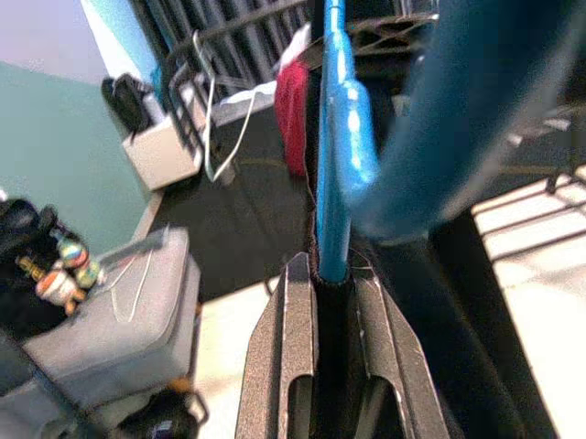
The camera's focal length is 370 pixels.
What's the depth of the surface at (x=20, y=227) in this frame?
96.5 cm
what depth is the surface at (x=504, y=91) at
4.5 cm
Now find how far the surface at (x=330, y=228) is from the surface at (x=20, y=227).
115.4 cm
